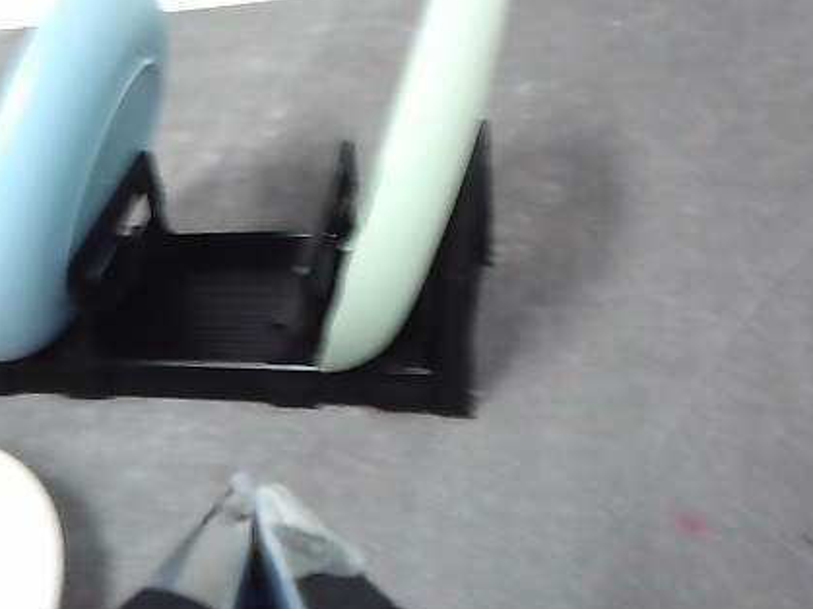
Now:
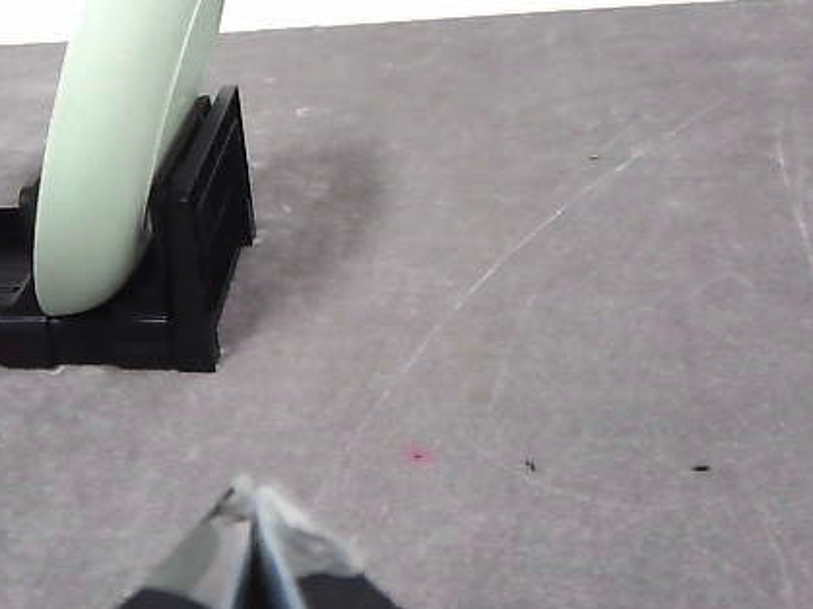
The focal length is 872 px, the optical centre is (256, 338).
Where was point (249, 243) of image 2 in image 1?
[489, 263]
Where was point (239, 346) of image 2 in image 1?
[494, 388]
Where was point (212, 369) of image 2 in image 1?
[471, 415]
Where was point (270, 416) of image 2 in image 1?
[536, 471]
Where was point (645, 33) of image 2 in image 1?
out of view
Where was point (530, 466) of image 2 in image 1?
[811, 543]
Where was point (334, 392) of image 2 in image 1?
[599, 447]
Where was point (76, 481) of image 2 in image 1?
[361, 535]
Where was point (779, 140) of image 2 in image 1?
out of view
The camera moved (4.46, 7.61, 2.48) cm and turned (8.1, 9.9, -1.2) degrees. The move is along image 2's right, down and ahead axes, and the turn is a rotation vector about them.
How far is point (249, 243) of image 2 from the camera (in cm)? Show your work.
Same point in image 1: (489, 263)
Lens distortion: small
With the camera's turn undone = (489, 263) rotated by (-8.1, -9.9, 1.2) degrees = (333, 390)
Shift in y = 390 - 243 = 147 px
Pixels from centre = 390 - 338 = 52 px
Depth = (focal length * move down - pixels from centre * move ahead) / shift = (872 * 7.61 - 52 * 2.48) / 147 = (6635.92 - 128.96) / 147 = 6506.96 / 147 = 44.3 cm
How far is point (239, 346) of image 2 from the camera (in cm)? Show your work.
Same point in image 1: (494, 388)
Lens distortion: small
With the camera's turn undone = (494, 388) rotated by (-8.1, -9.9, 1.2) degrees = (338, 514)
Shift in y = 514 - 346 = 168 px
Pixels from centre = 514 - 338 = 176 px
Depth = (focal length * move down - pixels from centre * move ahead) / shift = (872 * 7.61 - 176 * 2.48) / 168 = (6635.92 - 436.48) / 168 = 6199.44 / 168 = 36.9 cm
